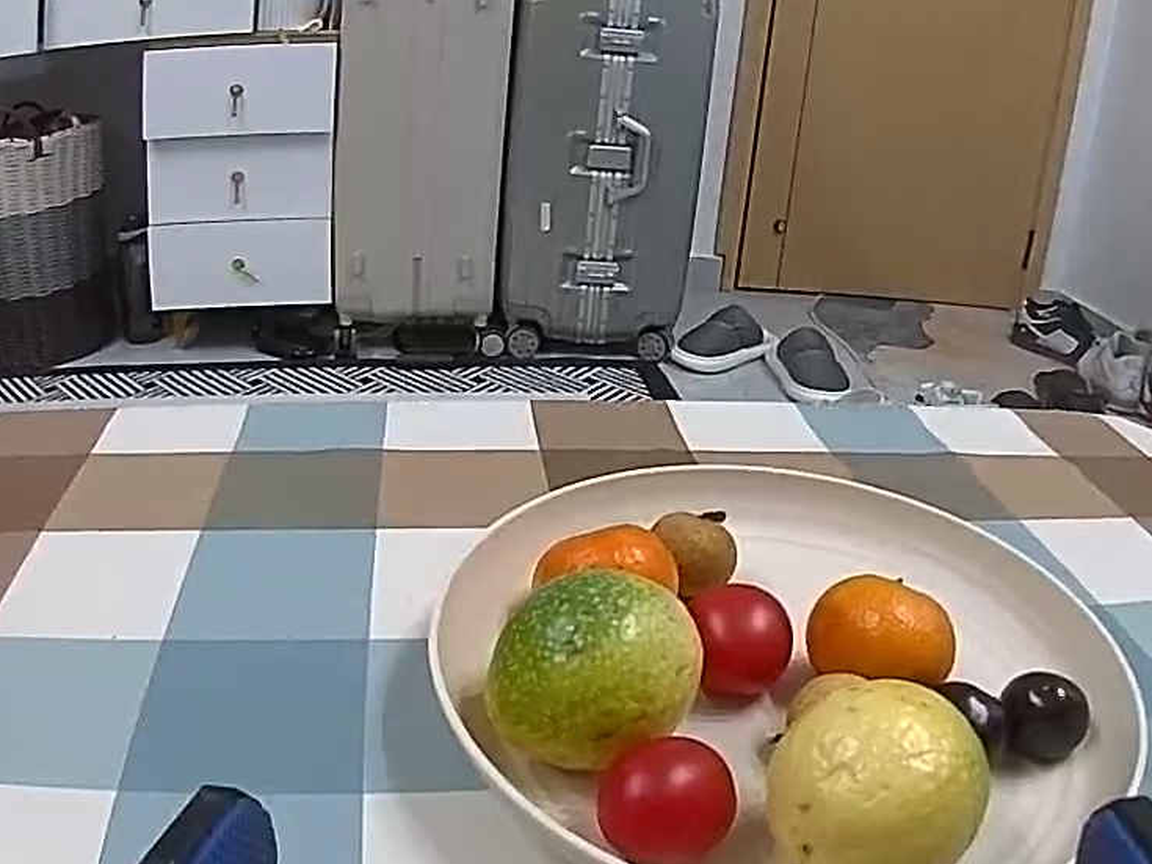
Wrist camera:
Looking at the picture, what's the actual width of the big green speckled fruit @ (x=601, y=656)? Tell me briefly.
5.2 cm wide.
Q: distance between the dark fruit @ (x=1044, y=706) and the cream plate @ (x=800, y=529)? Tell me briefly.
About 13.2 cm apart.
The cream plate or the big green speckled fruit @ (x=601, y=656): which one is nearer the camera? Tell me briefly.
Looks like the big green speckled fruit.
